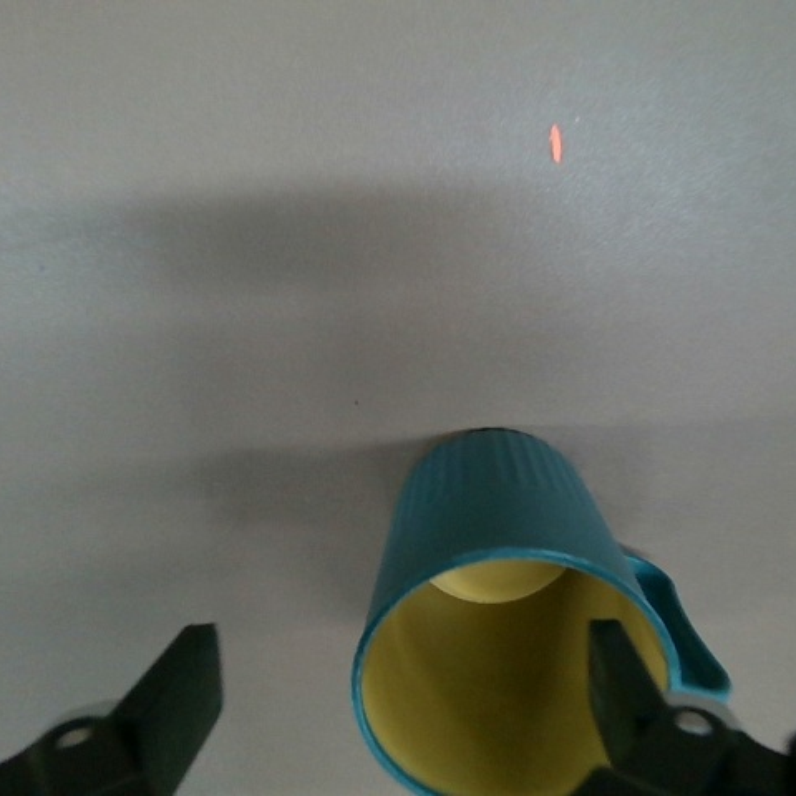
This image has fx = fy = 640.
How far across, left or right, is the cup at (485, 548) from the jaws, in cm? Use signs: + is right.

+2.0

